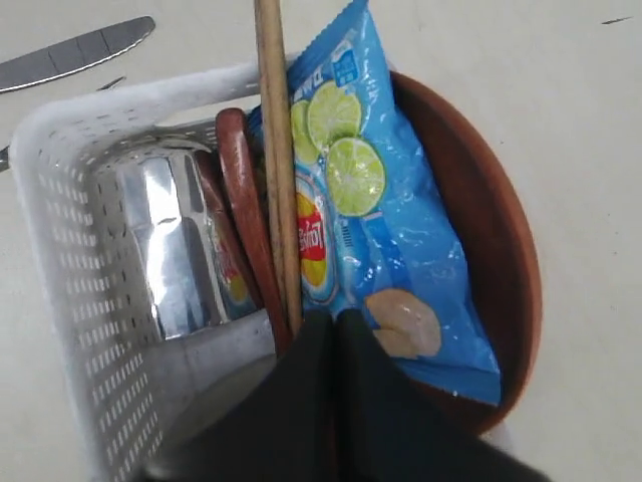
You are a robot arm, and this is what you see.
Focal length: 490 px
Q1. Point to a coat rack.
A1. I don't see the coat rack anywhere in the frame.

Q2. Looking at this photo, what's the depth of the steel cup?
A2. about 205 mm

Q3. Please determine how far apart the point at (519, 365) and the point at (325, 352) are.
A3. about 91 mm

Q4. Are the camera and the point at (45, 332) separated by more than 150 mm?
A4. yes

